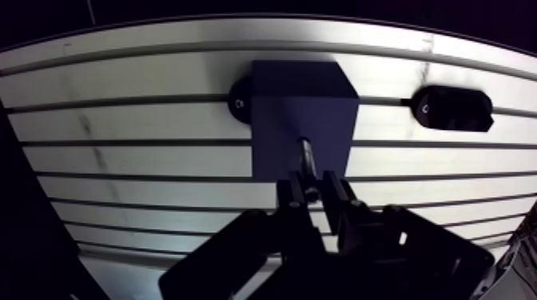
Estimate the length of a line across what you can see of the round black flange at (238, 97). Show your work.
Actual size ≈ 3.6 cm
Edges: (238, 119), (239, 79)
Size in the image = √((239 - 238)² + (119 - 79)²) = 40 px
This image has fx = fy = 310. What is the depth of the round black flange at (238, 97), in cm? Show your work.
Depth = focal length × actual size / size in the image = 310 × 3.6 / 40 = 27.9 cm
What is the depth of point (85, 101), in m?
0.284
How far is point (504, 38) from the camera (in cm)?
22.7
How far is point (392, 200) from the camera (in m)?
0.356
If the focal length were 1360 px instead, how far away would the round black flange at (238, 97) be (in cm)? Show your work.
Depth = focal length × actual size / size in the image = 1360 × 3.6 / 40 = 122.4 cm
